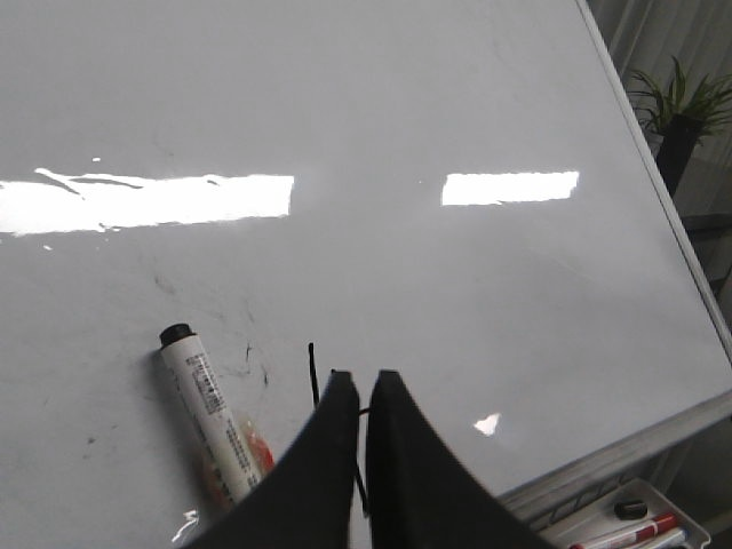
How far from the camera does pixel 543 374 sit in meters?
0.384

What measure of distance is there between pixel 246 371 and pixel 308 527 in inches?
8.40

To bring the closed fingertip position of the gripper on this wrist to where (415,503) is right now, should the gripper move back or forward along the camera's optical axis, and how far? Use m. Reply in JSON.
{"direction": "back", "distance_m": 0.046}

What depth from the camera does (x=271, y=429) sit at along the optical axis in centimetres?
26.8

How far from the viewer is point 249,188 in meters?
0.305

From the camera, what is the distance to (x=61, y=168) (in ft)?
0.834

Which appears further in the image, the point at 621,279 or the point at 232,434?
the point at 621,279

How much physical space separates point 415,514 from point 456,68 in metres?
0.422

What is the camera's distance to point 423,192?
380 mm

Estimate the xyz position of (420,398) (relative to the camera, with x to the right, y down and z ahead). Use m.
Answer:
(0.031, 0.083, 0.320)

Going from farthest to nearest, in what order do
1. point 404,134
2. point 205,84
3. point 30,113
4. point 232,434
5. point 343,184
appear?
1. point 404,134
2. point 343,184
3. point 205,84
4. point 30,113
5. point 232,434

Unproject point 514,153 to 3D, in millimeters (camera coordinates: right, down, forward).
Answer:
(118, -78, 452)

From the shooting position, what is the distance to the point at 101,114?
27.3 cm

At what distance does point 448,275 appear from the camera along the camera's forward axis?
0.367 meters

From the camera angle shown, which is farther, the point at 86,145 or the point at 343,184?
the point at 343,184

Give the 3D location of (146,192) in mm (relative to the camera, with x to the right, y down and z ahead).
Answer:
(-106, -28, 272)

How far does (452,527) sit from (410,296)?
0.278 m

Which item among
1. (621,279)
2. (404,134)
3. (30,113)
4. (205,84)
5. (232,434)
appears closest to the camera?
(232,434)

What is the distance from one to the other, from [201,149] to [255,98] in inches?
2.01

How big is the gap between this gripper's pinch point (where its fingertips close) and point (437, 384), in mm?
223

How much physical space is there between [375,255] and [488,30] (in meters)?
0.264

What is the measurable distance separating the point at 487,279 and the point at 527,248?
0.057m

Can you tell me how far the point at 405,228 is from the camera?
360 mm

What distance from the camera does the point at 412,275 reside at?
349mm

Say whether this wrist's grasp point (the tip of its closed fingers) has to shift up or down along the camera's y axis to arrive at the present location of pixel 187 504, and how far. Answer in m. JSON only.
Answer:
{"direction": "down", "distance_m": 0.072}

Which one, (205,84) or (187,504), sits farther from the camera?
(205,84)

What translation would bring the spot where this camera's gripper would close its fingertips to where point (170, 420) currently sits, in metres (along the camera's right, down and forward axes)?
(-0.084, 0.039, 0.128)
